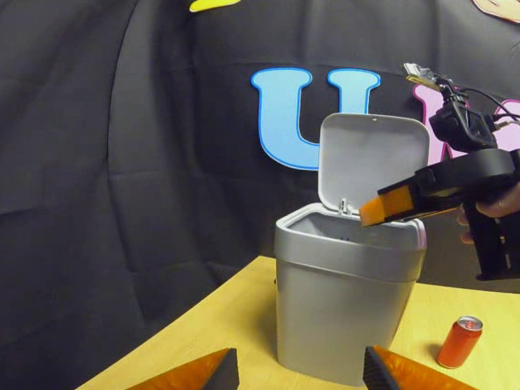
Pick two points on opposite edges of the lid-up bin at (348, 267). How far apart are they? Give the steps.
True size ≈ 19.2 cm
Edge pixels: (275, 246), (425, 251)
Size in pixels = √((425 - 275)² + (251 - 246)²) = 150 px
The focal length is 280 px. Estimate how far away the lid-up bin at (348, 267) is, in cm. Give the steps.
Distance from the camera = focal length · true size / size in pixels = 280 · 19.2 / 150 = 35.8 cm
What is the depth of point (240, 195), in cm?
81.4
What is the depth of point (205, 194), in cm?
84.2
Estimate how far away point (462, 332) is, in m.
0.434
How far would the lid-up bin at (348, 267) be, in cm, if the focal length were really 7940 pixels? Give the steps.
Distance from the camera = focal length · true size / size in pixels = 7940 · 19.2 / 150 = 1016.3 cm
